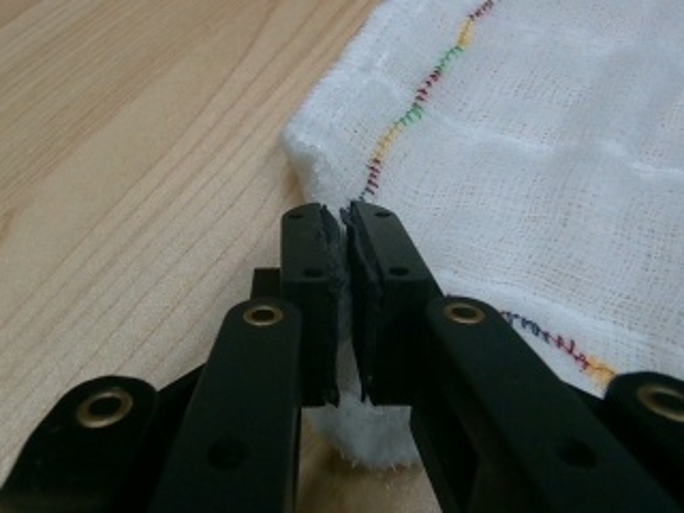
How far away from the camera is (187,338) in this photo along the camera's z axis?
0.10 m

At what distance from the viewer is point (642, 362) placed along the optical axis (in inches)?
3.98

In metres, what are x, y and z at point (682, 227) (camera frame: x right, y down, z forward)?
(0.088, -0.007, 0.127)

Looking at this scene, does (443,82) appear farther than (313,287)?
Yes

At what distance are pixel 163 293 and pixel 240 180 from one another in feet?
0.12

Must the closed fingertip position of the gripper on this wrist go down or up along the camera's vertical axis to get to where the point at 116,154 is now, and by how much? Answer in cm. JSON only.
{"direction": "up", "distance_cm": 2.3}

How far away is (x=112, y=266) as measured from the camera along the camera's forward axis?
4.25 inches

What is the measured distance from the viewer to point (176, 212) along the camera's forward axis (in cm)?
11.6

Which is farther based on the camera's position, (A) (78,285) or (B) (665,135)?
(B) (665,135)

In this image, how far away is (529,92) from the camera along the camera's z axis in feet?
0.47

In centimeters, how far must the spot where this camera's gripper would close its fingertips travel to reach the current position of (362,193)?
1.4

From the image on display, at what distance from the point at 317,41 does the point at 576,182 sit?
87 mm

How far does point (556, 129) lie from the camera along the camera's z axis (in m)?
0.14

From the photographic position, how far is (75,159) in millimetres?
119

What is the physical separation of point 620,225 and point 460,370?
8.7cm

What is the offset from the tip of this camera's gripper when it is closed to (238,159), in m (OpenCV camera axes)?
(-0.024, -0.022, 0.017)

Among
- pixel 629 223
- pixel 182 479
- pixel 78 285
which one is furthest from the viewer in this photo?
pixel 629 223

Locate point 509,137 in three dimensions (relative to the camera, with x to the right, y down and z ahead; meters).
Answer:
(0.044, -0.032, 0.127)

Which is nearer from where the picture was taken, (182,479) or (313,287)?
(182,479)

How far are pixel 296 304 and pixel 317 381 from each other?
0.01 metres

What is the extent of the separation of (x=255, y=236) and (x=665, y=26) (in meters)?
0.15

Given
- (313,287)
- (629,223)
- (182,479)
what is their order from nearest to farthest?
1. (182,479)
2. (313,287)
3. (629,223)

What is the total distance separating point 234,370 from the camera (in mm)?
61

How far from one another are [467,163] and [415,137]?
0.01m

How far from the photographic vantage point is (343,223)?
10.1cm

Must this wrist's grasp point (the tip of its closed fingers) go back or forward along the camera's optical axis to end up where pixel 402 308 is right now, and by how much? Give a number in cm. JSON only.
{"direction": "back", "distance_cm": 2.9}

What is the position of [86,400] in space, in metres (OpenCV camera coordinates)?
(-0.034, 0.019, 0.059)
